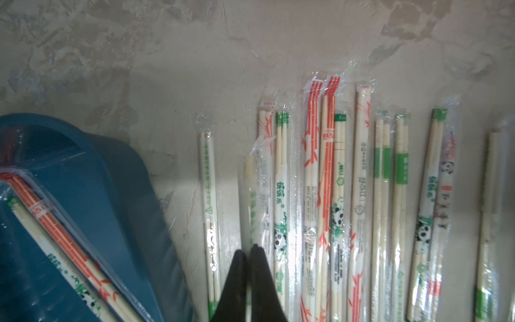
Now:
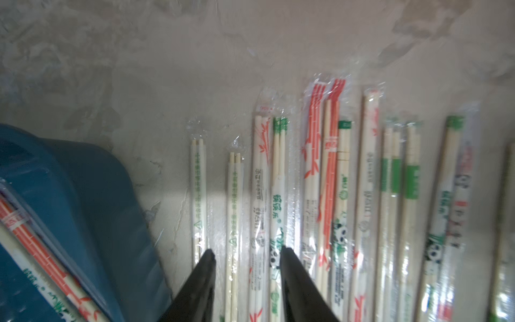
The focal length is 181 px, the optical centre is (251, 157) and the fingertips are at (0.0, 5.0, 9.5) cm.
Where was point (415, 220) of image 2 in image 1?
[405, 203]
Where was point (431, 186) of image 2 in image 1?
[420, 173]
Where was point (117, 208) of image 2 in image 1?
[138, 193]
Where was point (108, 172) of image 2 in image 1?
[129, 162]
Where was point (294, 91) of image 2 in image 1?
[294, 88]
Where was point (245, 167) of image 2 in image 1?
[251, 157]
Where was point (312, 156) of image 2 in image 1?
[311, 147]
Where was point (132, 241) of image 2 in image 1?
[150, 226]
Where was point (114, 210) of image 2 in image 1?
[136, 195]
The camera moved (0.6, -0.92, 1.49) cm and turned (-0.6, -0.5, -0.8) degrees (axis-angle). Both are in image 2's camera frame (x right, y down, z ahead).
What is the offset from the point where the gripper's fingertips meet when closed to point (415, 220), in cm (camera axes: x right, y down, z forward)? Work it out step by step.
Match in image 1: (405, 203)
Lens distortion: small, but non-square pixels can throw off triangulation
Estimated depth ≈ 15.6 cm
Right of the camera ≈ 14.2 cm
Down from the camera ≈ 5.1 cm
Offset = (right, down, depth) - fingertips = (14.2, 5.1, 15.6) - (0.0, 5.0, 9.5) = (14.2, 0.1, 6.1) cm
Would closing now pinch that exact spot? no
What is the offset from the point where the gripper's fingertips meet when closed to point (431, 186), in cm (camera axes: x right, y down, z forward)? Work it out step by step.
Match in image 1: (420, 173)
Lens distortion: small
Corrected for the turn = (420, 173) rotated by (0.6, 0.5, 0.8) degrees = (423, 174)
Disparity in y = 174 - 186 = -12 px
Pixels from centre = 174 - 157 = 17 px
Depth = (focal length * move down - pixels from centre * move ahead) / disparity = (181 * (-0.92) - 17 * 1.49) / (-12) = (-166.52 - 25.33) / (-12) = -191.85 / (-12) = 16.0 cm
Right of the camera ≈ 16.0 cm
Down from the camera ≈ 2.4 cm
Offset = (right, down, depth) - fingertips = (16.0, 2.4, 16.0) - (0.0, 5.0, 9.5) = (16.0, -2.6, 6.5) cm
Would closing now pinch that exact spot? no
